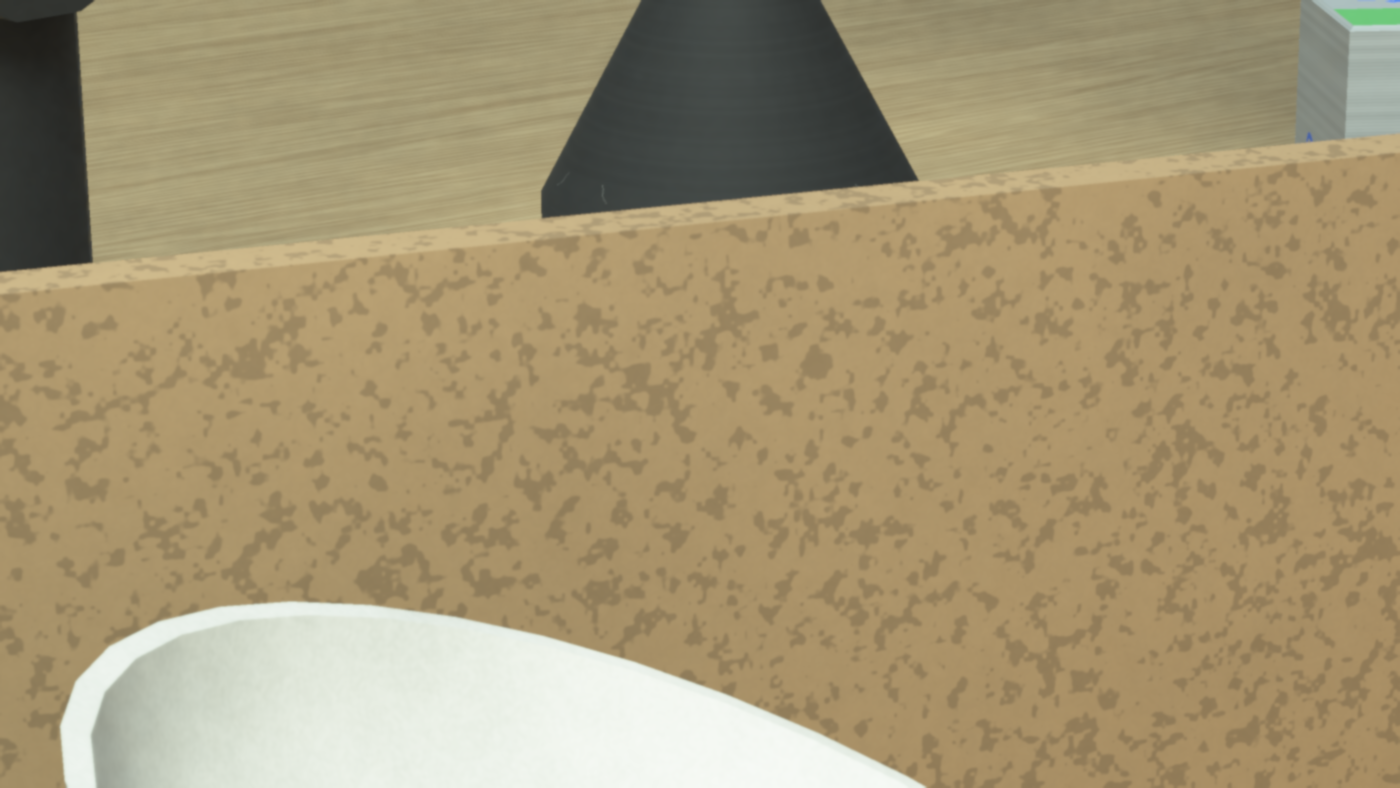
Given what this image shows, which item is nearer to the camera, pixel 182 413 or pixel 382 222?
pixel 182 413

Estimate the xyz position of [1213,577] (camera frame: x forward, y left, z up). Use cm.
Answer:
(49.1, -7.4, -2.6)

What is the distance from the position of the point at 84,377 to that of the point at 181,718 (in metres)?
0.073

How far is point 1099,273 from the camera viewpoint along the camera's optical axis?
47.0 centimetres

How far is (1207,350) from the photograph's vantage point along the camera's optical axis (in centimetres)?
48.0

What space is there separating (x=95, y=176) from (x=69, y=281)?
813 millimetres

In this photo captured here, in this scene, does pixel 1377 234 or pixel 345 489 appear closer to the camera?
pixel 345 489

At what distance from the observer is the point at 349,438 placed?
0.438 meters

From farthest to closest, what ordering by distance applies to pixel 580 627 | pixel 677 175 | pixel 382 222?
pixel 382 222 > pixel 677 175 > pixel 580 627

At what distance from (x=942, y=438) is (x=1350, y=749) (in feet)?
0.288

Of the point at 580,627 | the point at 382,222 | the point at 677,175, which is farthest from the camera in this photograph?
the point at 382,222

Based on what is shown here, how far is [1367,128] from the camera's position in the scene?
574mm

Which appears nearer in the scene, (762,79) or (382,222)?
(762,79)

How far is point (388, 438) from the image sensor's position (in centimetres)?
44.0

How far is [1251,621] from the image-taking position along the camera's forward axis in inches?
19.49

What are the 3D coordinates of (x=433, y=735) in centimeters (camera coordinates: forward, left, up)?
(39.6, 3.1, -4.0)

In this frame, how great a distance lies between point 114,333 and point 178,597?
1.42 inches

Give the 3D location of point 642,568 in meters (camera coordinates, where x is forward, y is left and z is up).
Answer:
(0.458, 0.008, -0.023)

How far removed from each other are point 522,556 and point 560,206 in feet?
0.494

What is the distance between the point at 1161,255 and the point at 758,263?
60mm

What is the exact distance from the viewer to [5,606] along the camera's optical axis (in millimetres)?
428

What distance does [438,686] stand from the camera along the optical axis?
0.397 metres

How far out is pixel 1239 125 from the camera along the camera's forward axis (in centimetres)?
128.1
